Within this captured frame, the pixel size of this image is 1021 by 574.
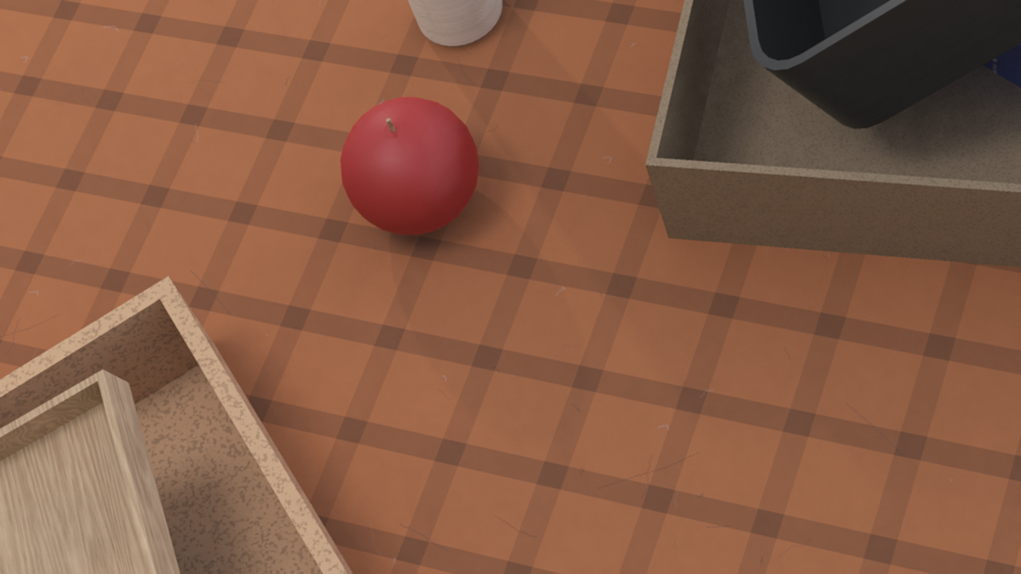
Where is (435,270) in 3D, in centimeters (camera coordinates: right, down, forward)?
(-4.3, -0.9, 132.8)

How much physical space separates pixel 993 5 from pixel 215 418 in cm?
48.1

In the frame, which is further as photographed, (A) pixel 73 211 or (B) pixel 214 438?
(A) pixel 73 211

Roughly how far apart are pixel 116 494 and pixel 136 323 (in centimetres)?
12.1

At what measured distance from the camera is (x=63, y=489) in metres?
1.205

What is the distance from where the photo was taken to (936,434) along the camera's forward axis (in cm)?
120.7

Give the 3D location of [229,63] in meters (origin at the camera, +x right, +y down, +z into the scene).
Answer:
(-0.174, -0.138, 1.440)

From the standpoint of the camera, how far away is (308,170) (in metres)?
1.385

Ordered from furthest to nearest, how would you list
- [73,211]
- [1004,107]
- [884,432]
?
[73,211] > [1004,107] > [884,432]

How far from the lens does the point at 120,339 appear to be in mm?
1276

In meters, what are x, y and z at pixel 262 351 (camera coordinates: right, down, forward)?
(-0.141, 0.037, 1.326)

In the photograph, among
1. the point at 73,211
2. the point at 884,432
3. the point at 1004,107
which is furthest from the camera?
the point at 73,211

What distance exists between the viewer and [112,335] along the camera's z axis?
1.270 m

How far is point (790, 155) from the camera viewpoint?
4.300 feet

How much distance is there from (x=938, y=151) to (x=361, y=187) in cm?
32.1

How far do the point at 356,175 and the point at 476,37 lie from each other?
0.148 metres

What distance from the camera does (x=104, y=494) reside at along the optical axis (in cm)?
119.1

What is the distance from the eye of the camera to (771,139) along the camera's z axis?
4.327ft

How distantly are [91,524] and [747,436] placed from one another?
0.344 meters

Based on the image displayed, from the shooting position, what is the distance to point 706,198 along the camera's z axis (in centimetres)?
125.8

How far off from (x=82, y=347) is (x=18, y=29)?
0.315m

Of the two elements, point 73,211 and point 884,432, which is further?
point 73,211
